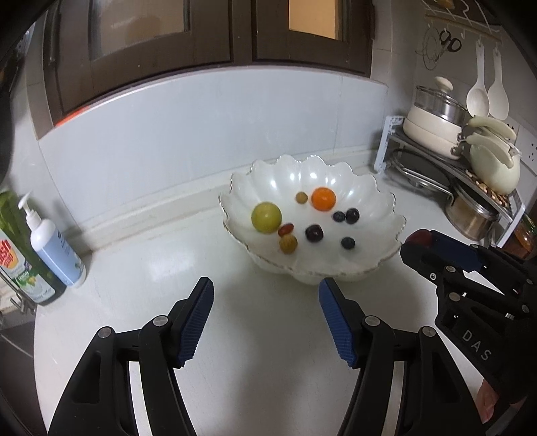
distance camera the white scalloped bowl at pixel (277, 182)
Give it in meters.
I'd say 0.386 m.

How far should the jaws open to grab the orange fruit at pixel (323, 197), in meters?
Best guess: 0.045 m.

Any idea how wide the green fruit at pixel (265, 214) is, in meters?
That'd be about 0.046 m.

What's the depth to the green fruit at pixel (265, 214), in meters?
Approximately 0.302 m.

